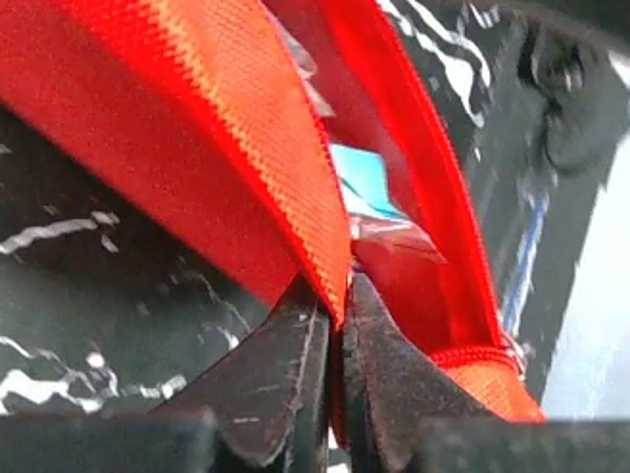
**Question:** Checking: how far is the point at x=2, y=222 from the point at x=394, y=335 (millimetres)? Digits only.
**Answer:** 137

**Question:** Checking: how far is the point at x=41, y=258 from the point at x=425, y=391 (millimetres)? Digits only.
**Answer:** 155

**Question:** Checking: how far is the point at x=569, y=0 from the point at x=584, y=391 (millimetres)? Digits only.
**Answer:** 393

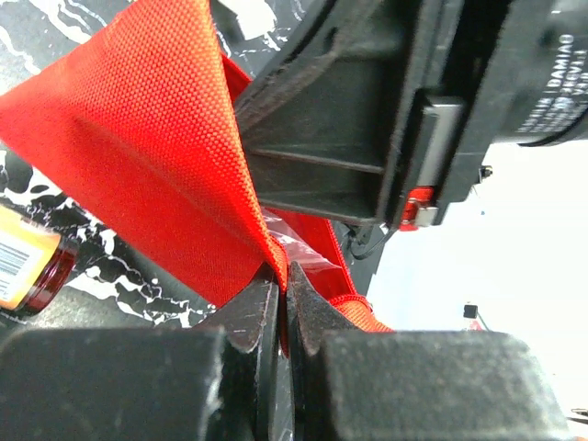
**Question:** Checking: how far is the point at x=359, y=69 from the point at x=160, y=150 (millimetres)? Digits only.
**Answer:** 61

**Question:** Checking: how far is the point at x=137, y=64 from the point at x=127, y=124 (millimetres)? Digits only.
**Answer:** 16

**Question:** Checking: how far is the point at x=365, y=83 from the point at x=559, y=21 (millimetres)? Digits only.
**Answer:** 52

